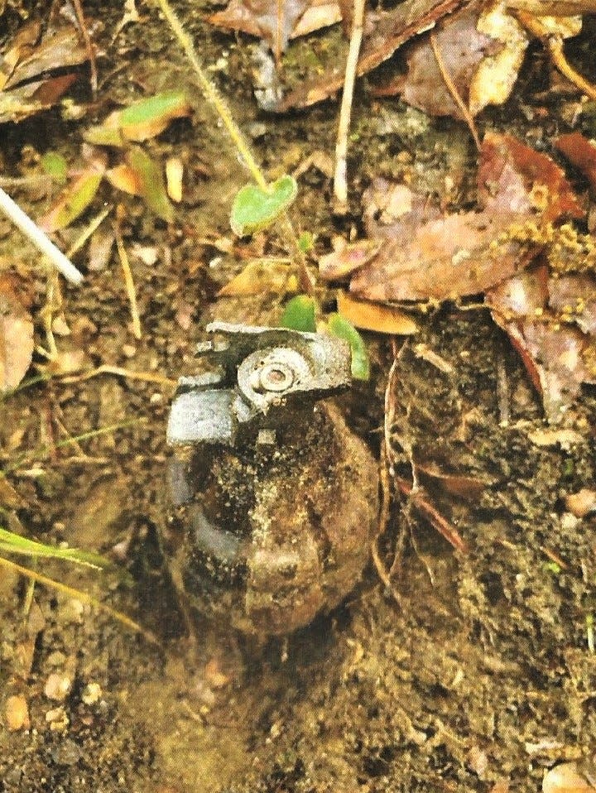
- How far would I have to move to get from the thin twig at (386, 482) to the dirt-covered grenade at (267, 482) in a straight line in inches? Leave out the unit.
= 2.7
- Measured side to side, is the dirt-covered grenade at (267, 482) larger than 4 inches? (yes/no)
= No
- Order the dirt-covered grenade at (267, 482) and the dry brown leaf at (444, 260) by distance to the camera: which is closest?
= dirt-covered grenade
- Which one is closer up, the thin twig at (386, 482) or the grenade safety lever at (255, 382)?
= grenade safety lever
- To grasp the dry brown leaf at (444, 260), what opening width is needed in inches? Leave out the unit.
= 1.0
